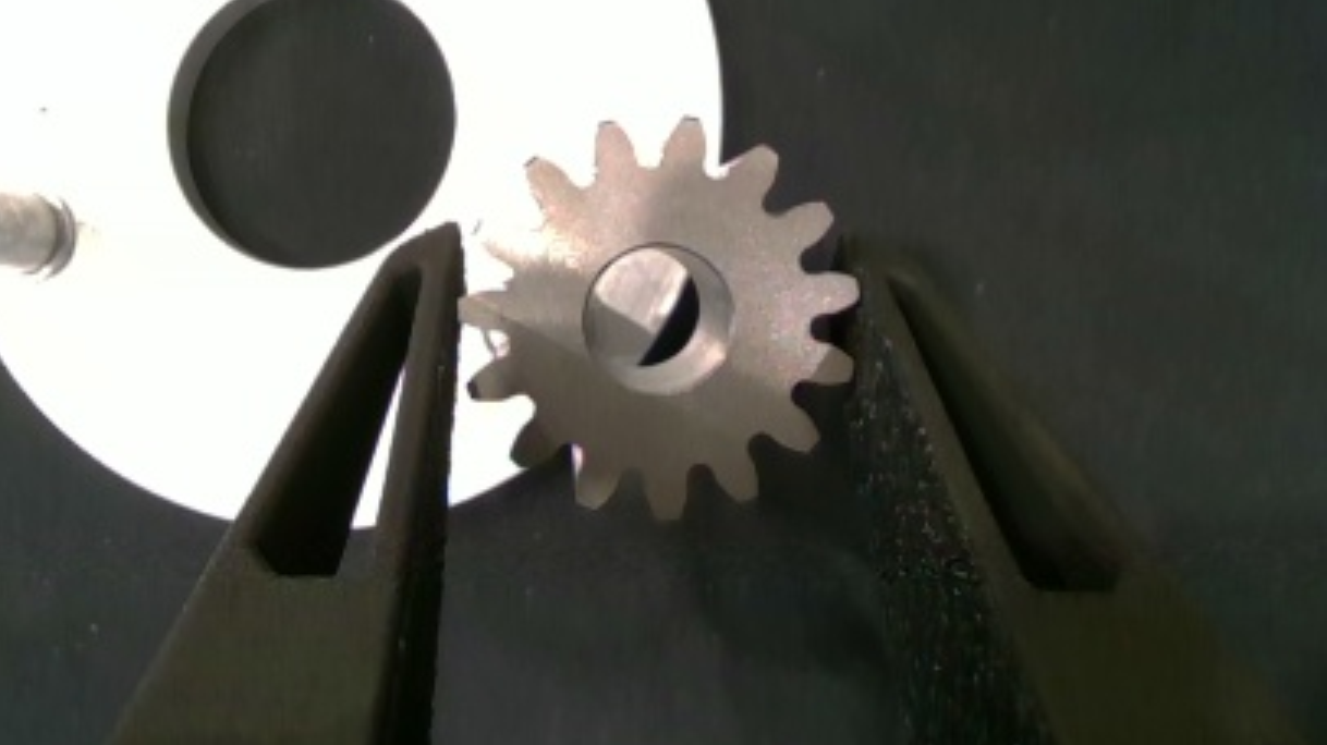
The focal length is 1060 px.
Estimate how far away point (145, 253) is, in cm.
18.0
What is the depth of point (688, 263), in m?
0.111
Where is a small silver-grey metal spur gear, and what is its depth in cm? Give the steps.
Position in the image: (697, 263)
Edge pixels: (577, 481), (750, 151)
Size in the image = sqrt((750 - 577)**2 + (481 - 151)**2) = 373 px
Real size ~ 3.8 cm
Depth = focal length * real size / size in the image = 1060 * 3.8 / 373 = 10.8 cm
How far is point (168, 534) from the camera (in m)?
0.186
